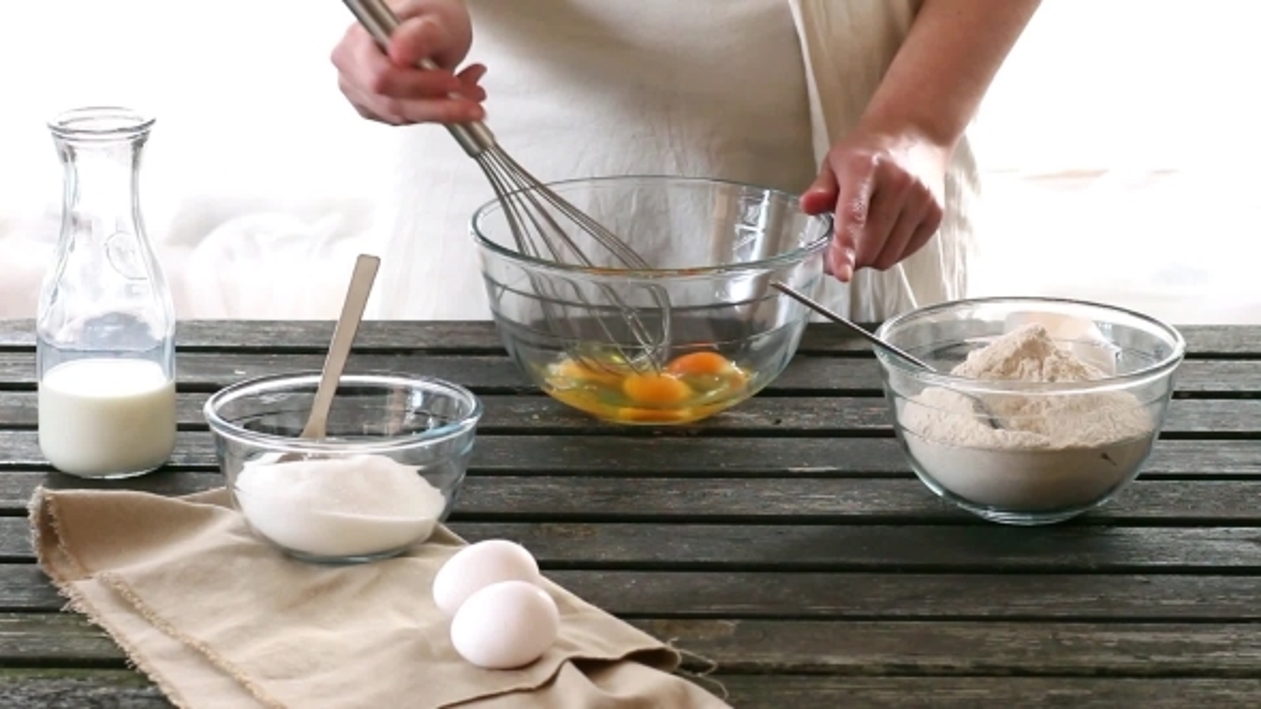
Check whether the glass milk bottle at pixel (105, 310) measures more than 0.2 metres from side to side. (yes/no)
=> no
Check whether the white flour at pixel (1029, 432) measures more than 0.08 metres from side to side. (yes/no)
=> yes
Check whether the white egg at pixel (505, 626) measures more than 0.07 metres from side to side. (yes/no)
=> no
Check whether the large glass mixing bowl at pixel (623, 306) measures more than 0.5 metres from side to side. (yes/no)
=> no
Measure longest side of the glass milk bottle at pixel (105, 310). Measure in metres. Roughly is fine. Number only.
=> 0.2
